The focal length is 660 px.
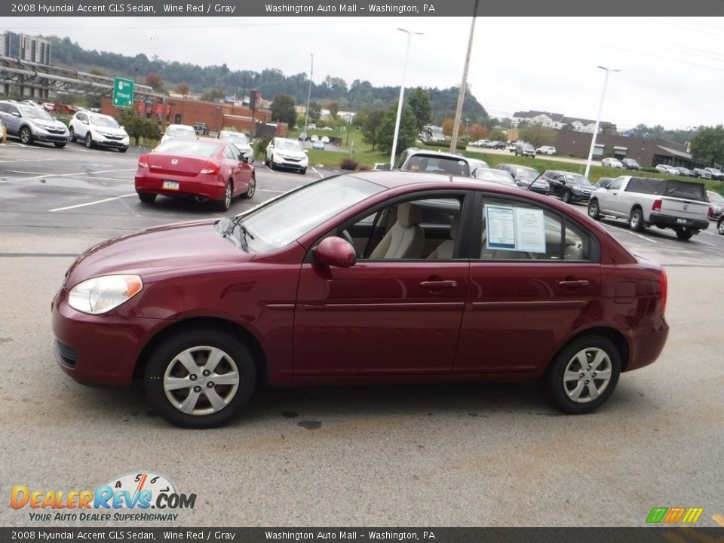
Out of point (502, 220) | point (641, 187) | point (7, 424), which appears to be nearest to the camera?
point (7, 424)

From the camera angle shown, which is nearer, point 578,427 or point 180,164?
point 578,427

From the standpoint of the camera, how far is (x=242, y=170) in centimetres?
1515

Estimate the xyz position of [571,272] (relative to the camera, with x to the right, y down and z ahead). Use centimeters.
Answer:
(147, 1, 461)

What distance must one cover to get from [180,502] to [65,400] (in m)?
1.41

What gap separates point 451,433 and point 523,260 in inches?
50.1

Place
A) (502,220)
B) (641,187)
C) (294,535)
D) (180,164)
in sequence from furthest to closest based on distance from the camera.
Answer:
(641,187)
(180,164)
(502,220)
(294,535)

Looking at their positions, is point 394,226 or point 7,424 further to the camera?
point 394,226

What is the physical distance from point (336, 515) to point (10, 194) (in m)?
12.0

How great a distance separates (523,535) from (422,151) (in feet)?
35.3

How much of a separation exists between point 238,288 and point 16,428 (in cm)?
147

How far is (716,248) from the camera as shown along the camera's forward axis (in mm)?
19406

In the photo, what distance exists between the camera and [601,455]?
4.21 meters

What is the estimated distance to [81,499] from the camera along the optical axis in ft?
10.3

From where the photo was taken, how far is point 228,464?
3.60 meters

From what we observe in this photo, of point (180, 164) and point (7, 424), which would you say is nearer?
point (7, 424)

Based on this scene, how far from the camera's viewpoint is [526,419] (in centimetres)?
468

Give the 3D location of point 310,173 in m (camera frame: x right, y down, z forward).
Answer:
(-2.71, -5.16, 34.41)

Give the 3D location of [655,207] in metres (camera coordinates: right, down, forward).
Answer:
(8.96, -1.94, 20.00)

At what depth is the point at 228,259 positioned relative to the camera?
3.98m

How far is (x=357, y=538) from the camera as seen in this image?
3.08m

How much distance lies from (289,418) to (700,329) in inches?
223

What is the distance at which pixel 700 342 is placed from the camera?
23.4 feet
